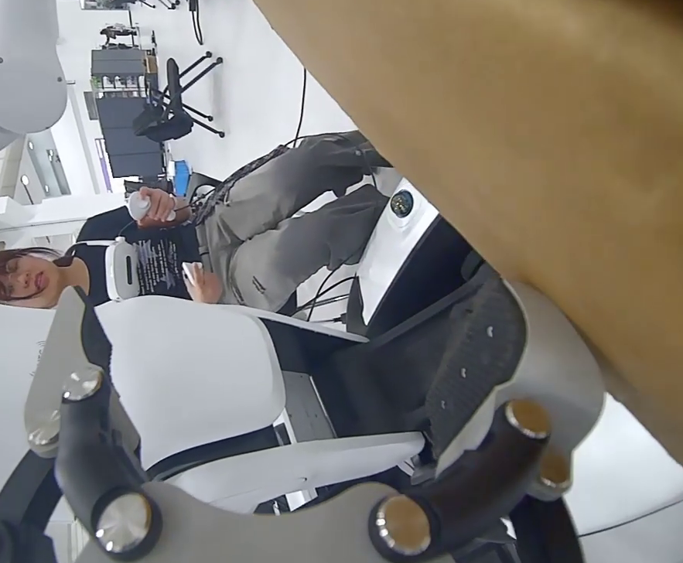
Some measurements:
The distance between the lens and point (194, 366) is 13.9 inches.
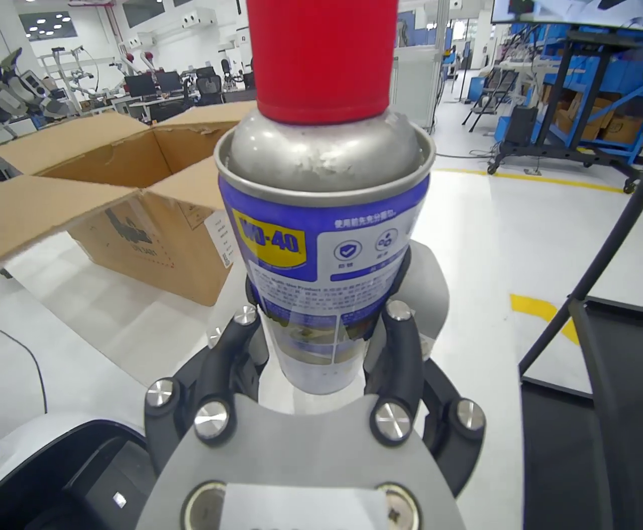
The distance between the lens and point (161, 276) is 12.2 inches.
